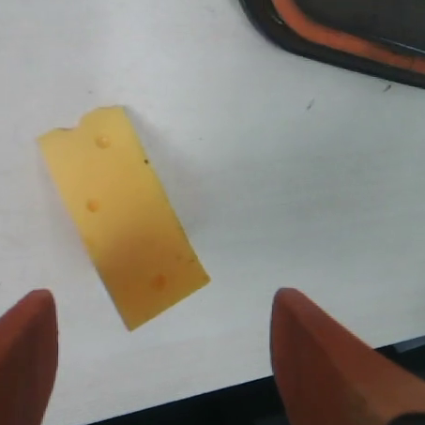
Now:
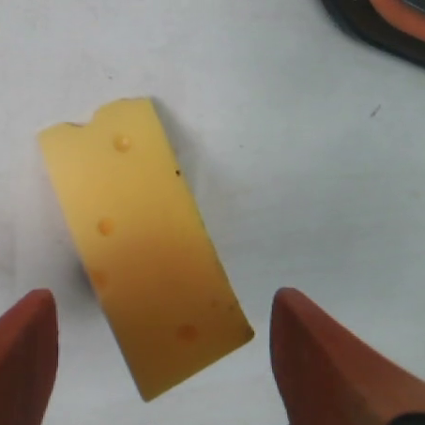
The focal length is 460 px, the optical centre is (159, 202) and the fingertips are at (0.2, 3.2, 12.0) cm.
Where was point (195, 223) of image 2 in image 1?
[161, 199]
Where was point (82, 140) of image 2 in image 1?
[71, 140]
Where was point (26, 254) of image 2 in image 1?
[34, 231]
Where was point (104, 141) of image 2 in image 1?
[88, 140]
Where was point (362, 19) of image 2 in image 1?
[283, 35]
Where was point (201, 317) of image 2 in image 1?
[169, 268]
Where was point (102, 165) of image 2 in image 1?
[85, 157]
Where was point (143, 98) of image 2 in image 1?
[116, 106]
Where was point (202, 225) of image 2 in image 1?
[166, 200]
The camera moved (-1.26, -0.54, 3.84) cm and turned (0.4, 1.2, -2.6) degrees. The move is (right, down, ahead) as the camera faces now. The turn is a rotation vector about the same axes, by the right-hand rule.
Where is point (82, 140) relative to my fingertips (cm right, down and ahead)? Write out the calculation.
Match in image 1: (71, 140)
Lens distortion: small
Without the rotation = (71, 140) rotated by (-0.4, -1.2, 2.6) degrees = (64, 139)
Parallax in x = 64 − 82 = -18 px
Pixels from centre = 64 − 159 = -95 px
Depth = (focal length × move right − pixels from centre × move ahead) / parallax = (460 × (-1.26) − (-95) × 3.84) / (-18) = (-579.6 − (-364.8)) / (-18) = -214.8 / (-18) = 11.9 cm
Right of the camera = (x − centre x) × depth / focal length = (82 − 159) × 11.9 / 460 = -2.0 cm
Down from the camera = (y − centre y) × depth / focal length = (140 − 202) × 11.9 / 460 = -1.6 cm
From the fingertips = (right, down, depth) − fingertips = (-2.0, -1.6, 11.9) − (0.2, 3.2, 12.0) = (-2.2, -4.8, -0.1) cm
Between the fingers? no
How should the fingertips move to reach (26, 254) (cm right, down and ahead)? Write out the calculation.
Match in image 1: (34, 231)
Lens distortion: small
Without the rotation = (34, 231) rotated by (-0.4, -1.2, 2.6) degrees = (22, 228)
Parallax in y = 228 − 254 = -26 px
Pixels from centre = 228 − 202 = 26 px
Depth = (focal length × move down − pixels from centre × move ahead) / parallax = (460 × (-0.54) − 26 × 3.84) / (-26) = (-248.4 − 99.84) / (-26) = -348.24 / (-26) = 13.4 cm
Right of the camera = (x − centre x) × depth / focal length = (26 − 159) × 13.4 / 460 = -3.9 cm
Down from the camera = (y − centre y) × depth / focal length = (254 − 202) × 13.4 / 460 = 1.5 cm
From the fingertips = (right, down, depth) − fingertips = (-3.9, 1.5, 13.4) − (0.2, 3.2, 12.0) = (-4.1, -1.7, 1.4) cm
Between the fingers? no
